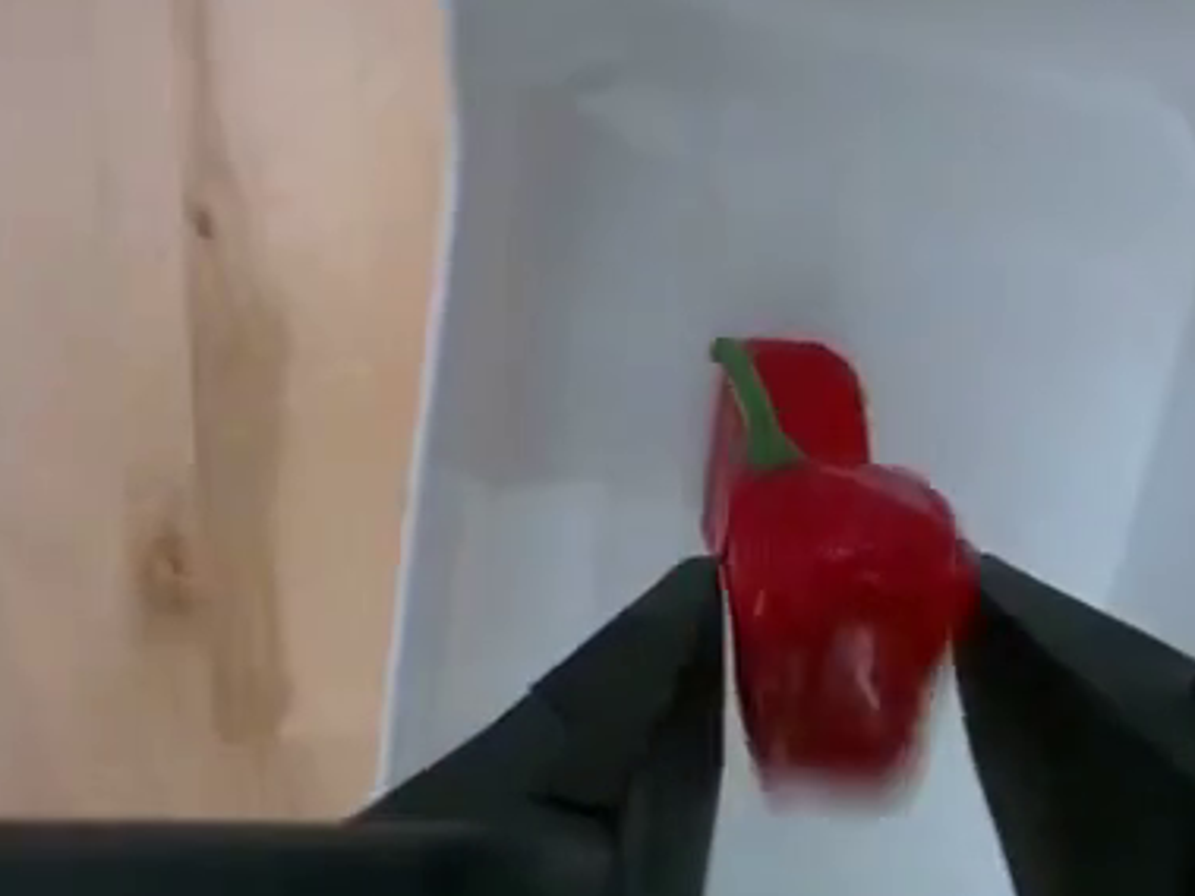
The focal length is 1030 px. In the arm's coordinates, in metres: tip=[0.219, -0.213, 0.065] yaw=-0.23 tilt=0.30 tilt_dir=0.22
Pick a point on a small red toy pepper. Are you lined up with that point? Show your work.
Small red toy pepper: at (843, 550)
Where the gripper would land: (831, 615)
Gap right in the picture ≈ -0.006 m
Gap up in the picture ≈ 0.014 m
Picture right, in the arm's axes = (cos(yaw), sin(yaw)) = (cos(-0.23), sin(-0.23)) = (0.974, -0.228)
Picture up, in the arm's axes = (-sin(yaw), cos(yaw)) = (0.228, 0.974)
Move = gap right * picture right + gap up * picture up = -0.006 * (0.974, -0.228) + 0.014 * (0.228, 0.974) = (-0.003, 0.015) m
Target = tip + move = (0.219, -0.213) + (-0.003, 0.015) = (0.216, -0.198) m
Length of the move = sqrt((-0.003)^2 + 0.015^2) = 0.015 m
Lined up (within 0.02 m)? 0.015 < 0.02, so yes
